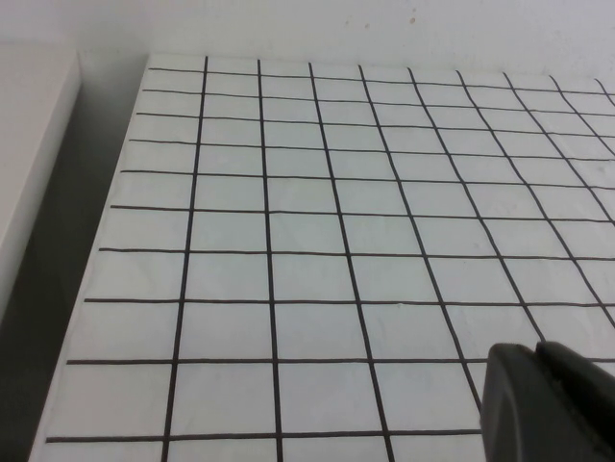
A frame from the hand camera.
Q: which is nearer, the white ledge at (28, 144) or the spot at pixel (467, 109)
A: the white ledge at (28, 144)
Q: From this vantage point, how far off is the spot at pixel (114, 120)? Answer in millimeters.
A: approximately 621 mm
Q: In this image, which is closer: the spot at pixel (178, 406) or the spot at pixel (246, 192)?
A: the spot at pixel (178, 406)
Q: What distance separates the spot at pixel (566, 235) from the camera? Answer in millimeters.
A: approximately 436 mm
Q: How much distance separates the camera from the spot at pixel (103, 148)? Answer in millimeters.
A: approximately 640 mm
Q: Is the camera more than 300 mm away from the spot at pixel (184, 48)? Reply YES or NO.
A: YES
